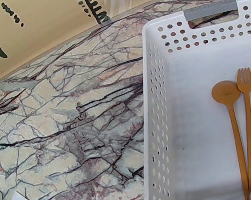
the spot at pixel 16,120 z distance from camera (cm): 52.8
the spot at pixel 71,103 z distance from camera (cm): 47.8
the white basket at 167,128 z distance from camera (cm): 34.5
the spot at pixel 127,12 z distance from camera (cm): 56.8
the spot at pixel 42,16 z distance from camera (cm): 55.8
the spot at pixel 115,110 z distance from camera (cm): 42.4
